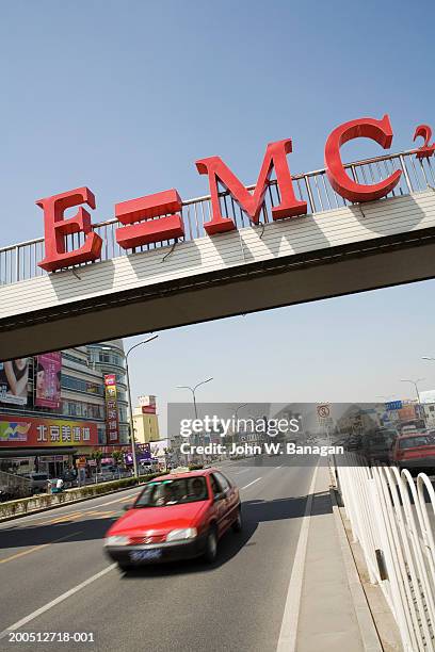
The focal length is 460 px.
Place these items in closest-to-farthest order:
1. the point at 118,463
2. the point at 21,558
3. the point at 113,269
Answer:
the point at 21,558
the point at 113,269
the point at 118,463

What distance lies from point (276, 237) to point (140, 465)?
2380 inches

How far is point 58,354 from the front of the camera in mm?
53969

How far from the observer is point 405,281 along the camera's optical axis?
1429cm

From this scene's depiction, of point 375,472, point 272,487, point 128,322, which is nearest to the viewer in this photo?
point 375,472

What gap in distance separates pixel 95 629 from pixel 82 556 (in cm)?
474

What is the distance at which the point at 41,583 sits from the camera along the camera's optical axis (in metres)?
7.59

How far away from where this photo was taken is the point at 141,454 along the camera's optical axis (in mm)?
71375

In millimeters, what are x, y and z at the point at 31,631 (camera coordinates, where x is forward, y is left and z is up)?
(5363, 2160, -3546)

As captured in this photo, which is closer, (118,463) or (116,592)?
(116,592)

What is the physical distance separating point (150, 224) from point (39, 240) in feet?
11.4

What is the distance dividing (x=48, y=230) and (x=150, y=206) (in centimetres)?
303

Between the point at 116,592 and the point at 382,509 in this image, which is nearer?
the point at 382,509

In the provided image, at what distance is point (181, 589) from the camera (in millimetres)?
6453

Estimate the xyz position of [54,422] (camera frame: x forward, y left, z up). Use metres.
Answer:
(50.12, 17.64, -10.47)

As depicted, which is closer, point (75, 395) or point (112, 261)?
point (112, 261)

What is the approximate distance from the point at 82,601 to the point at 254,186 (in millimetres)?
9566

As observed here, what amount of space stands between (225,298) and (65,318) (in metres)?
4.62

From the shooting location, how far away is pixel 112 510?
1859 cm

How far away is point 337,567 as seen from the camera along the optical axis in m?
6.87

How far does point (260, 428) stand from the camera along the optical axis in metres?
27.3

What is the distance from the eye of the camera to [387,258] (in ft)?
40.0

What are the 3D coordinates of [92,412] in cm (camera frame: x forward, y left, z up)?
(6312, 1712, -1187)
